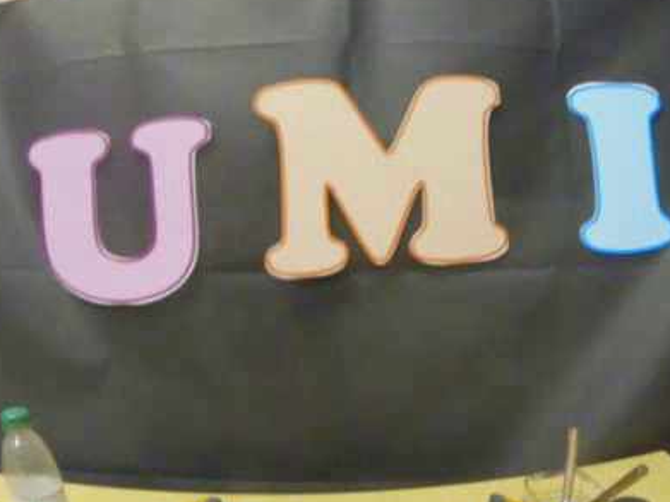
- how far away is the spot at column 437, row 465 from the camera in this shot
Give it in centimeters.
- 81.8 centimeters.
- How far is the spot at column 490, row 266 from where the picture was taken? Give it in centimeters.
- 82.2 centimeters.
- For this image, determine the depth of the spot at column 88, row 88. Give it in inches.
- 32.9 inches.
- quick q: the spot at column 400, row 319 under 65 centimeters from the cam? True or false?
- False.
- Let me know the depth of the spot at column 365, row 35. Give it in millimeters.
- 829 millimeters.
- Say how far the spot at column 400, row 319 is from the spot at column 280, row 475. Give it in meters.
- 0.343 meters.
